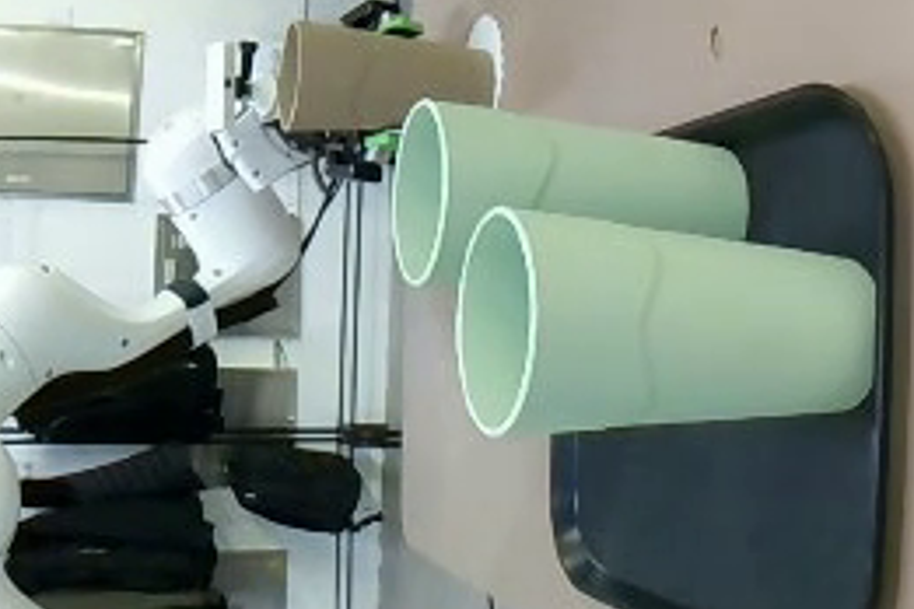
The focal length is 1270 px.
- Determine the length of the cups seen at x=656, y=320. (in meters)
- About 0.174 m.
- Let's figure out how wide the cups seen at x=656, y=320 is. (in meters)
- 0.073 m
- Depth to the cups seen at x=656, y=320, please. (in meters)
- Looks like 0.454 m.
